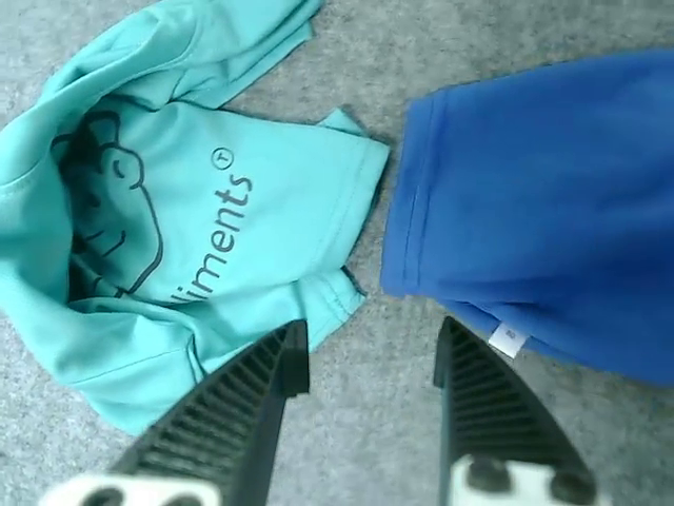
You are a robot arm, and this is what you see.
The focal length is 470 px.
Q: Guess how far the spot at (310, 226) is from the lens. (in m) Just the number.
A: 0.244
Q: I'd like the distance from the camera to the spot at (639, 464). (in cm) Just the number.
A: 25.3
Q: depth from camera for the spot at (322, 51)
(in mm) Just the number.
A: 247
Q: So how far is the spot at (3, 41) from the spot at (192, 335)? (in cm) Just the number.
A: 19.8
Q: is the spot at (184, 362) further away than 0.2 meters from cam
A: Yes
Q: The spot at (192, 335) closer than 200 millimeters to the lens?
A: No
